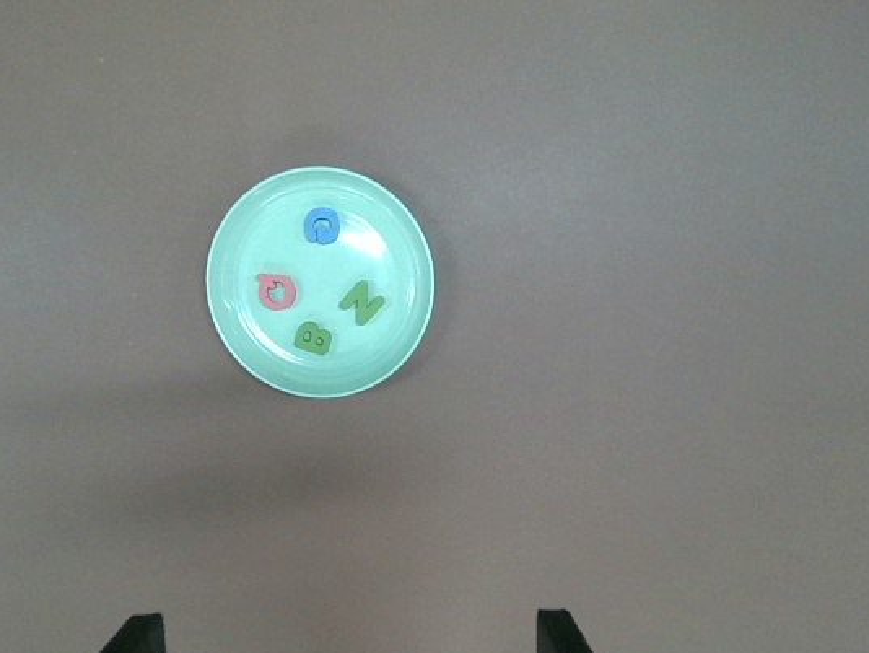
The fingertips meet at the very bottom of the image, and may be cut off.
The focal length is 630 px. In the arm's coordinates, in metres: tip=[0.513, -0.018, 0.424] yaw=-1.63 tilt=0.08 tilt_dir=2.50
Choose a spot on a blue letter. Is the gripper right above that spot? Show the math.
Blue letter: pixel (323, 225)
Where the gripper would land: (395, 375)
Offset right in the image ≈ -0.062 m
Offset up in the image ≈ 0.135 m
Image right, in the arm's axes = (cos(yaw), sin(yaw)) = (cos(-1.63), sin(-1.63)) = (-0.059, -0.998)
Image up, in the arm's axes = (-sin(yaw), cos(yaw)) = (0.998, -0.059)
Move = offset right × image right + offset up × image up = -0.062 × (-0.059, -0.998) + 0.135 × (0.998, -0.059) = (0.138, 0.054) m
New position = tip + move = (0.513, -0.018) + (0.138, 0.054) = (0.651, 0.036) m
Length of the move = √(0.138² + 0.054²) = 0.148 m
Lined up (within 0.02 m)? 0.148 ≥ 0.02, so no
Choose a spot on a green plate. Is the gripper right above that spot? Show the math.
Green plate: pixel (235, 333)
Where the gripper would land: (395, 375)
Offset right in the image ≈ -0.142 m
Offset up in the image ≈ 0.042 m
Image right, in the arm's axes = (cos(yaw), sin(yaw)) = (cos(-1.63), sin(-1.63)) = (-0.059, -0.998)
Image up, in the arm's axes = (-sin(yaw), cos(yaw)) = (0.998, -0.059)
Move = offset right × image right + offset up × image up = -0.142 × (-0.059, -0.998) + 0.042 × (0.998, -0.059) = (0.050, 0.139) m
New position = tip + move = (0.513, -0.018) + (0.050, 0.139) = (0.563, 0.121) m
Length of the move = √(0.050² + 0.139²) = 0.148 m
Lined up (within 0.02 m)? 0.148 ≥ 0.02, so no
